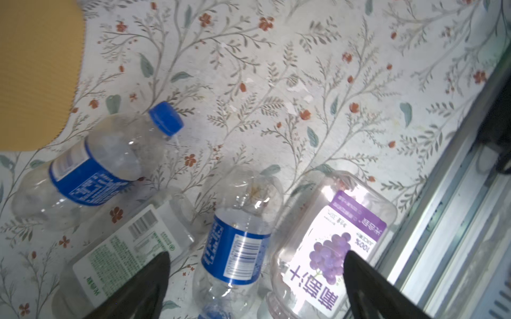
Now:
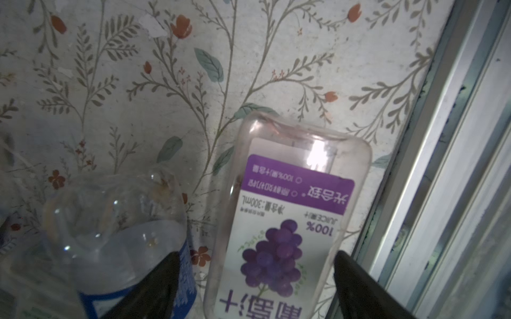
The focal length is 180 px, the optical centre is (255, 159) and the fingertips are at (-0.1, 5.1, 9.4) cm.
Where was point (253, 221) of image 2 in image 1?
[328, 226]
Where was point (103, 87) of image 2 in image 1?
[249, 123]
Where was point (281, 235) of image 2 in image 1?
[340, 241]
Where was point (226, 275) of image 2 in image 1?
[299, 254]
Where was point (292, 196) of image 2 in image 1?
[353, 219]
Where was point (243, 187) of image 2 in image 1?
[329, 205]
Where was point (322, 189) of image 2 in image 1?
[370, 222]
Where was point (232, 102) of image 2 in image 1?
[317, 160]
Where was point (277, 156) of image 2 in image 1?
[352, 196]
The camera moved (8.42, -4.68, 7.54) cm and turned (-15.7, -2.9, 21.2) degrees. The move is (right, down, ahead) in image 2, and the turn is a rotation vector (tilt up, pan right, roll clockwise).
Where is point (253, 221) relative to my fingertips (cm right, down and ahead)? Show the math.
In image 1: (328, 226)
Lens distortion: small
Corrected for the turn = (328, 226) rotated by (15.7, 2.9, -21.2) degrees = (346, 144)
Disparity in x = 346 - 253 = 93 px
Pixels from centre = 346 - 255 = 91 px
Depth = (focal length * move right - pixels from centre * move ahead) / disparity = (180 * 8.42 - 91 * 7.54) / 93 = (1515.6 - 686.14) / 93 = 829.46 / 93 = 8.9 cm
Right of the camera ~ -0.1 cm
Down from the camera ~ 2.9 cm
Offset = (right, down, depth) - fingertips = (-0.1, 2.9, 8.9) - (-0.1, 5.1, 9.4) = (0.0, -2.2, -0.5) cm
Would closing now pinch that exact spot? no
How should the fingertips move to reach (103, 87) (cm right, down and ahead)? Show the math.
In image 1: (249, 123)
Lens distortion: small
Corrected for the turn = (249, 123) rotated by (15.7, 2.9, -21.2) degrees = (234, 72)
Disparity in x = 234 - 103 = 131 px
Pixels from centre = 234 - 255 = -21 px
Depth = (focal length * move right - pixels from centre * move ahead) / disparity = (180 * 8.42 - (-21) * 7.54) / 131 = (1515.6 - (-158.34)) / 131 = 1673.94 / 131 = 12.8 cm
Right of the camera ~ -10.9 cm
Down from the camera ~ -4.8 cm
Offset = (right, down, depth) - fingertips = (-10.9, -4.8, 12.8) - (-0.1, 5.1, 9.4) = (-10.8, -9.9, 3.4) cm
Would closing now pinch that exact spot? no
